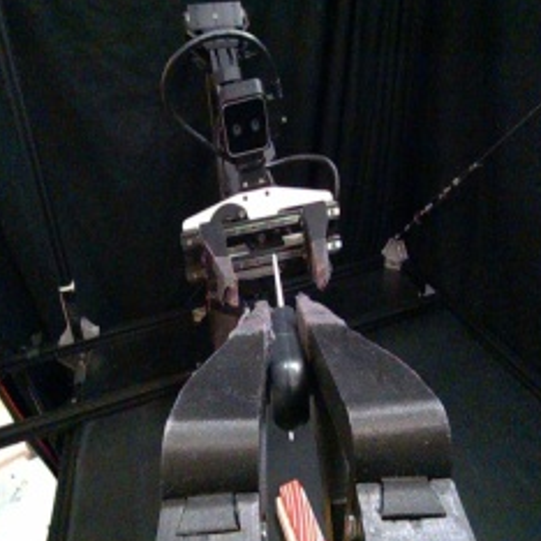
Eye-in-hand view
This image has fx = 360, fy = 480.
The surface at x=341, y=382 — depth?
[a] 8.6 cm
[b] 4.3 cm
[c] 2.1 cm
[a]
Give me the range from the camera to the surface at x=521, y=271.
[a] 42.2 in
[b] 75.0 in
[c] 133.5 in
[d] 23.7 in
[d]
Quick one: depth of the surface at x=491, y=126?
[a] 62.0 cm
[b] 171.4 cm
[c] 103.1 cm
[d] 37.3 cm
[a]
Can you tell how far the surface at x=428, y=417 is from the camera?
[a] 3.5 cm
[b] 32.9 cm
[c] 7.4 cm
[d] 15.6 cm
[c]
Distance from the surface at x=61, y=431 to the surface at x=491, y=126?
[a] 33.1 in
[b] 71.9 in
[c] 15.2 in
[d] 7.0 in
[a]
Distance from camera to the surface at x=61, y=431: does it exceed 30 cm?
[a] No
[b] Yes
[b]
